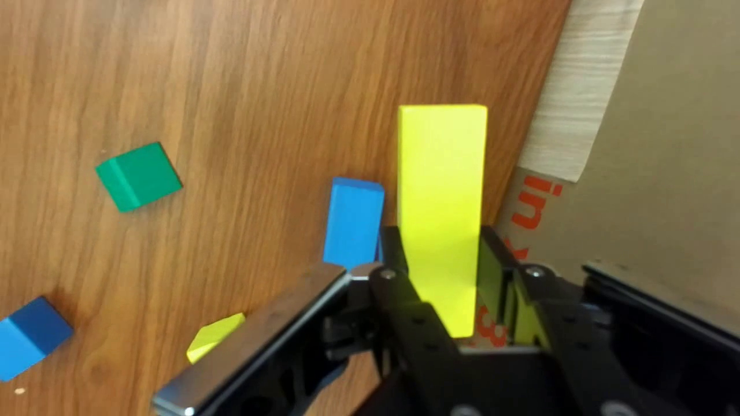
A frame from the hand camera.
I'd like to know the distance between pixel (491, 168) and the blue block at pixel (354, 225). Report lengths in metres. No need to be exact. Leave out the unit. 0.10
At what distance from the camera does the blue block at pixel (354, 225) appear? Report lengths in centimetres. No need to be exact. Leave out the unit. 23
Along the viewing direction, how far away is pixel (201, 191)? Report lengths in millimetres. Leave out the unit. 252
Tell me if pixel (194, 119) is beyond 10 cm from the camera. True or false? True
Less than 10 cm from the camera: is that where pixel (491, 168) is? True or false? False
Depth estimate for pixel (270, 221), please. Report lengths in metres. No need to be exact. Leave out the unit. 0.26
